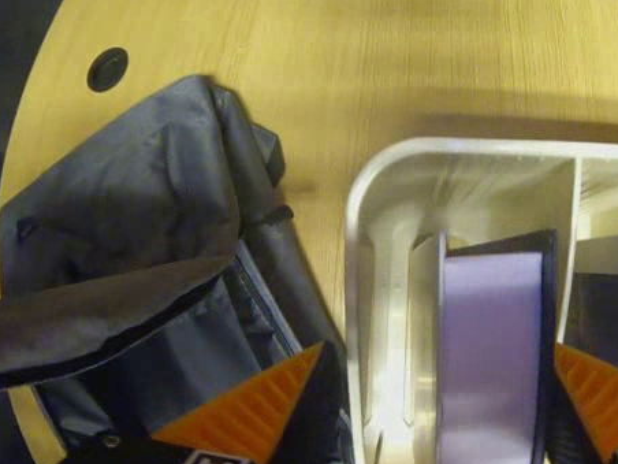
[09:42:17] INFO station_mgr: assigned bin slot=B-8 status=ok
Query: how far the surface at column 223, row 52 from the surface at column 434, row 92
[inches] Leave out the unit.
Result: 7.9
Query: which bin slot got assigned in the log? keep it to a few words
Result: slot B-8
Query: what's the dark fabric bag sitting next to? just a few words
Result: a pale plastic bin
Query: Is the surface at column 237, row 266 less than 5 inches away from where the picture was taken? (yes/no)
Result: No
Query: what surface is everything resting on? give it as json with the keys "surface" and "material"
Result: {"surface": "table", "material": "light wood"}
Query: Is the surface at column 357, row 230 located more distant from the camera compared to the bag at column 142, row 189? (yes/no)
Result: No
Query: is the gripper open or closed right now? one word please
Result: open
